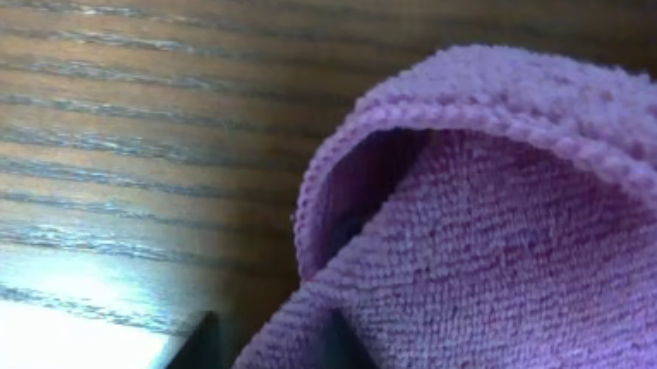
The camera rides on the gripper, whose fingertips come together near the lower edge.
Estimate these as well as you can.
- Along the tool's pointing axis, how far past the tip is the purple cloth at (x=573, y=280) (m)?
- About 0.006 metres, forward only.
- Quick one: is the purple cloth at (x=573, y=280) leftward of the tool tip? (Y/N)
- N
